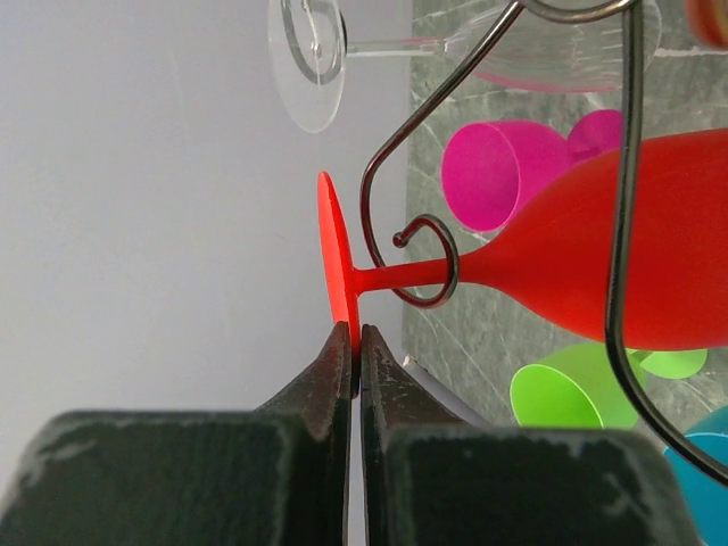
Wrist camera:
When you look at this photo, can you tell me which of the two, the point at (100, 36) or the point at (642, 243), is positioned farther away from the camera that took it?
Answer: the point at (100, 36)
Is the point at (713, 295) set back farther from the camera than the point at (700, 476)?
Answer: no
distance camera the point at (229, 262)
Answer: 574 mm
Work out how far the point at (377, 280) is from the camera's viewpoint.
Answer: 144 mm
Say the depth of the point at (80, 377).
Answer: 525 mm
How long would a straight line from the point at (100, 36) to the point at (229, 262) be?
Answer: 272 mm
